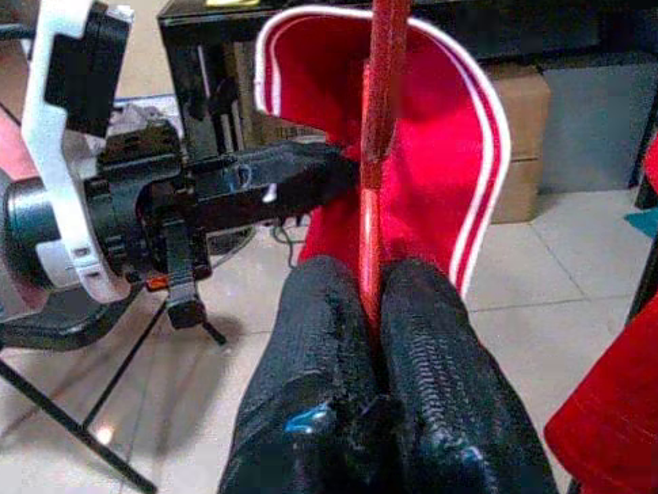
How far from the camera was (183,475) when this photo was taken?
102.0 cm

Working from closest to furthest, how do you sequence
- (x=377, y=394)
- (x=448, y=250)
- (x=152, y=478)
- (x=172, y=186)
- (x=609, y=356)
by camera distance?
(x=377, y=394) < (x=448, y=250) < (x=172, y=186) < (x=609, y=356) < (x=152, y=478)

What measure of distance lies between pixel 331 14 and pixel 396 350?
0.428ft

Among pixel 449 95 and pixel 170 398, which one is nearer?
pixel 449 95

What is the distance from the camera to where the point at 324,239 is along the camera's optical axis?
217 millimetres

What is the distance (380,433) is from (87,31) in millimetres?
162

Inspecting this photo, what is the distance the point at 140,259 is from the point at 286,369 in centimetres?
16.4

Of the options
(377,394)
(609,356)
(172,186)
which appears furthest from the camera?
(609,356)

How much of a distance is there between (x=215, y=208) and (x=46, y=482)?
42.26 inches

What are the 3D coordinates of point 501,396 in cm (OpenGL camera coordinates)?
(2.0, -1.7, -6.3)

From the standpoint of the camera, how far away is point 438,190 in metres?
0.161

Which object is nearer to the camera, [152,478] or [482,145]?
[482,145]

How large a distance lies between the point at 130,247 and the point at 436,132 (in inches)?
4.86

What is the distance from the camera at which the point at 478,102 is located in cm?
15.4

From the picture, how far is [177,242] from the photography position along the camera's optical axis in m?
0.208

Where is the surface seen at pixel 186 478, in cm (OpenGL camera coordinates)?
(-26.7, -43.2, -101.3)

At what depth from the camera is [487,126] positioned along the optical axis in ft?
0.503

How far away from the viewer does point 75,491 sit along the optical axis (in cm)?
102.0

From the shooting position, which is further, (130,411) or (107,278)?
(130,411)

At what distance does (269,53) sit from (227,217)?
0.067m

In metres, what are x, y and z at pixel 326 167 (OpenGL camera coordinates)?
(-0.001, 0.032, -0.217)

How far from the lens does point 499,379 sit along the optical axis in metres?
0.066

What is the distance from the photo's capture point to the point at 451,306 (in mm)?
76
